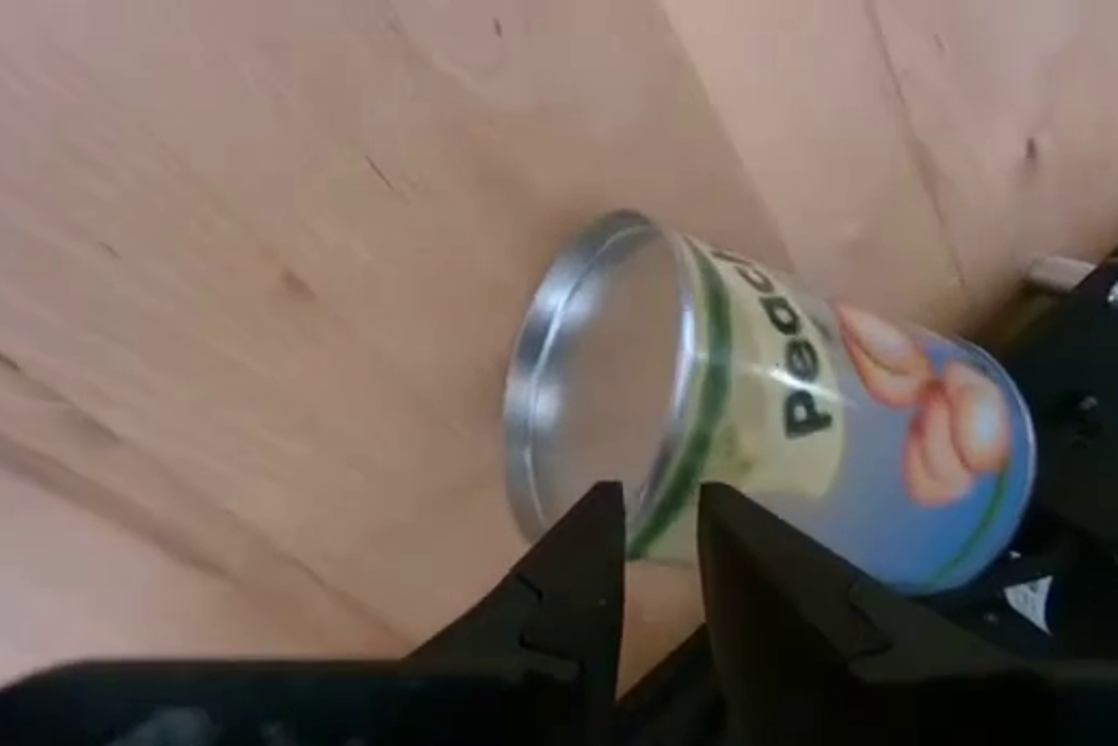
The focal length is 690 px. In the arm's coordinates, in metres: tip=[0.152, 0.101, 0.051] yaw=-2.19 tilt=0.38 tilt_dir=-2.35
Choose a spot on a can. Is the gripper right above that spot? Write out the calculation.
Can: at (699, 375)
Where the gripper would land: (573, 394)
Offset right in the picture ≈ 0.007 m
Offset up in the picture ≈ 0.020 m
Picture right, in the arm's axes = (cos(yaw), sin(yaw)) = (cos(-2.19), sin(-2.19)) = (-0.580, -0.814)
Picture up, in the arm's axes = (-sin(yaw), cos(yaw)) = (0.814, -0.580)
Move = offset right × picture right + offset up × picture up = 0.007 × (-0.580, -0.814) + 0.020 × (0.814, -0.580) = (0.012, -0.017) m
Goal = tip + move = (0.152, 0.101) + (0.012, -0.017) = (0.164, 0.084) m
Distance to move = √(0.012² + (-0.017)²) = 0.021 m
Lined up (within 0.02 m)? 0.021 ≥ 0.02, so no
